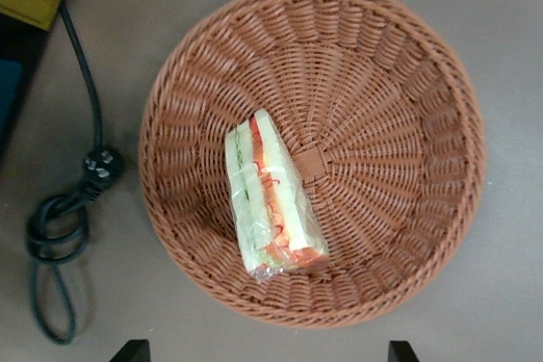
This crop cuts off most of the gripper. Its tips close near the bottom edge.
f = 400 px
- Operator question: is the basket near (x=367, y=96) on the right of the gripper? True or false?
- True
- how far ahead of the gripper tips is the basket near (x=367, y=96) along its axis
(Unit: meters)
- 0.22 meters
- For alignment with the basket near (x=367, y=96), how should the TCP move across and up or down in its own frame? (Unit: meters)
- Right 0.07 meters, up 0.13 meters
